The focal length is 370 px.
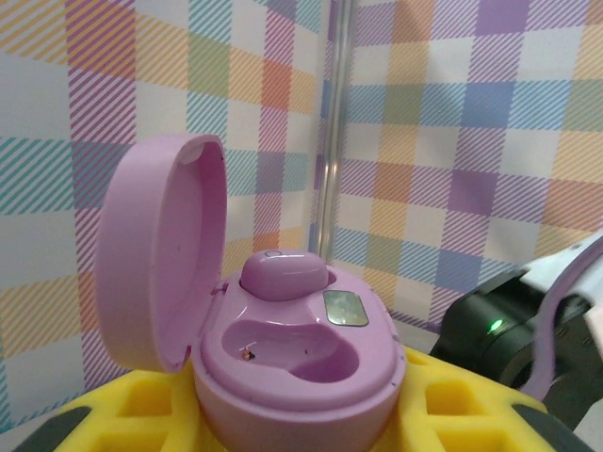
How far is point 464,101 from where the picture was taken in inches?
29.98

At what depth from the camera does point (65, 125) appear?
0.455m

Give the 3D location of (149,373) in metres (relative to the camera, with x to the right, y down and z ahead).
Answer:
(-0.027, 0.027, 0.068)

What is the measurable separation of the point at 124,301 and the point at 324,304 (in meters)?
0.041

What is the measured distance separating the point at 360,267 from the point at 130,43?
0.694 meters

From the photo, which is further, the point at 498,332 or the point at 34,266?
the point at 34,266

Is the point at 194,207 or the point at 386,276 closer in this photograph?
the point at 194,207

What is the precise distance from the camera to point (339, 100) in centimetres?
90.0

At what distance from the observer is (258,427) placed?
0.052m

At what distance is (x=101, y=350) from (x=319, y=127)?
0.659 m

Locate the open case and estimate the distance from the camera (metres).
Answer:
(301, 367), 0.066 metres

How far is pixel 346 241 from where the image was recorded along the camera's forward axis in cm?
96.3

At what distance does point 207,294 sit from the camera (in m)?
0.086

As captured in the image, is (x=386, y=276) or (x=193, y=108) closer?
(x=193, y=108)

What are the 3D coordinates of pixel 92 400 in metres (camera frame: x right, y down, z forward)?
(-0.034, 0.029, 0.062)

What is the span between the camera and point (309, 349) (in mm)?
68

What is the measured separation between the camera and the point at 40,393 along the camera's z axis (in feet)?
1.580

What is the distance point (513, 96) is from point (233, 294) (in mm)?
809
